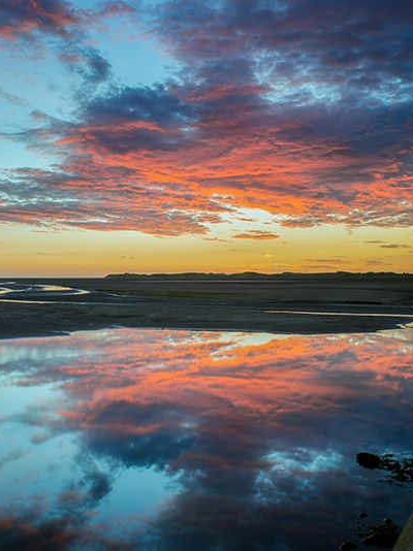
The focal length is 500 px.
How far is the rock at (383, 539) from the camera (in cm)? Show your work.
Edge pixels: (363, 541), (396, 540)
Real size ≈ 37.3 cm
Apparent size = √((396 − 363)² + (541 − 540)²) = 33 px
Depth = focal length × real size / apparent size = 500 × 37.3 / 33 = 565.2 cm
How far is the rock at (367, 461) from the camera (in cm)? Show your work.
Edge pixels: (355, 458), (381, 463)
Real size ≈ 41.4 cm
Apparent size = √((381 − 355)² + (463 − 458)²) = 26 px
Depth = focal length × real size / apparent size = 500 × 41.4 / 26 = 796.2 cm
